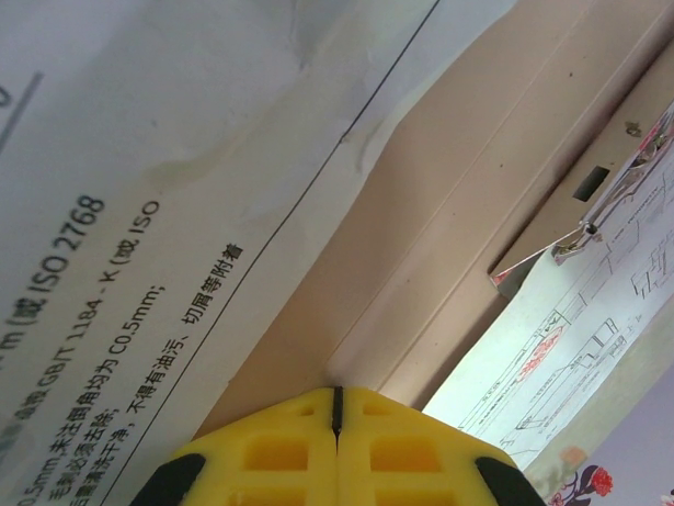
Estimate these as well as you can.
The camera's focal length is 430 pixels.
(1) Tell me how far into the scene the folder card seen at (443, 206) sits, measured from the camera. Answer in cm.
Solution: Somewhere near 8.3cm.
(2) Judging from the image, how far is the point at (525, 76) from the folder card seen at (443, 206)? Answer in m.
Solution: approx 0.027m
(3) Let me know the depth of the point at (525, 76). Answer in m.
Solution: Depth: 0.077m.
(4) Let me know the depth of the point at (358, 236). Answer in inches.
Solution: Around 2.9in.
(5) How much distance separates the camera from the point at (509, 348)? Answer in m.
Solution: The depth is 0.138m.
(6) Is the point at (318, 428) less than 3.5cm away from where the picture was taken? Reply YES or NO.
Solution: NO.
